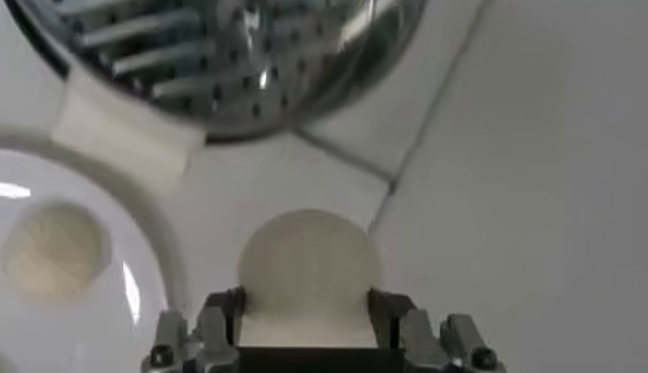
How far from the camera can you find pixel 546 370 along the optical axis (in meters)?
0.547

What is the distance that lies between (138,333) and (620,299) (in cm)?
52.6

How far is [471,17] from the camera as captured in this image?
1.802 feet

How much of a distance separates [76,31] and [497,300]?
0.474 m

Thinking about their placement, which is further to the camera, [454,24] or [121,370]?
[454,24]

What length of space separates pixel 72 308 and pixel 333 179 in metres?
0.296

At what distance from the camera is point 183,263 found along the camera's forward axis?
0.502 m

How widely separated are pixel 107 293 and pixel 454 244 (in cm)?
35.6

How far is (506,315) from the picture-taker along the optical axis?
21.03 inches

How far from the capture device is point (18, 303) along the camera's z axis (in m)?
0.428

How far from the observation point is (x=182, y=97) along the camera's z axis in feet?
1.232

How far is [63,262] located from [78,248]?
19 millimetres

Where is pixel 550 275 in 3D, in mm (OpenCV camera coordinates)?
(243, 96, 547)

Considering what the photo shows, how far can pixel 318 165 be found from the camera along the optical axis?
21.23 inches

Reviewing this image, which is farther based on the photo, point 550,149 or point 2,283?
point 550,149

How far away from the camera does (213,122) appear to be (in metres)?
0.388

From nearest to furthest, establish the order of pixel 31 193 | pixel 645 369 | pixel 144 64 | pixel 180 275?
pixel 144 64 → pixel 31 193 → pixel 180 275 → pixel 645 369

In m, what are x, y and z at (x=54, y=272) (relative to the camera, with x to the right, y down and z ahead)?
(-0.255, 0.081, 0.437)

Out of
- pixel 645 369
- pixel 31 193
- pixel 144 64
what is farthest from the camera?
pixel 645 369

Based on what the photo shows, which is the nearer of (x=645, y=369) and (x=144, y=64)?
(x=144, y=64)

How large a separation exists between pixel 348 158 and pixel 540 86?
227mm

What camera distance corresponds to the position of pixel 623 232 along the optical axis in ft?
1.847

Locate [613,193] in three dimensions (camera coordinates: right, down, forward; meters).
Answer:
(0.313, 0.008, 0.556)
